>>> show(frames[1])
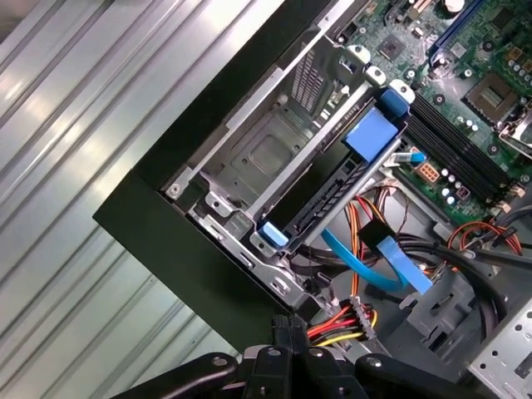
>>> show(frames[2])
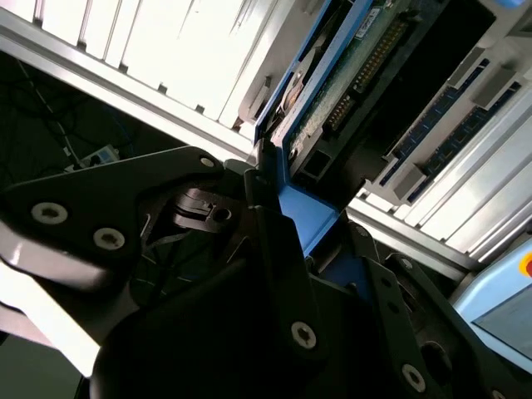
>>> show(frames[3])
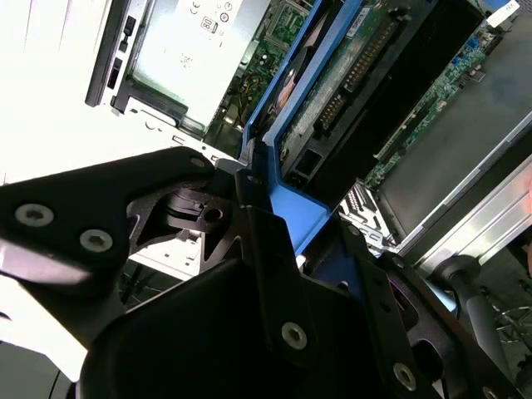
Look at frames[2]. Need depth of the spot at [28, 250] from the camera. 6.2 cm
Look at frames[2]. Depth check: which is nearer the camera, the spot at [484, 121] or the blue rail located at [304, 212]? The blue rail located at [304, 212]
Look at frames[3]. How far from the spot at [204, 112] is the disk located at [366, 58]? 20.0 cm
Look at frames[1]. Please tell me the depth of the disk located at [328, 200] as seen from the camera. 20.2 cm
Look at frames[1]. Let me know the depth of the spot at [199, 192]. 18.3 cm
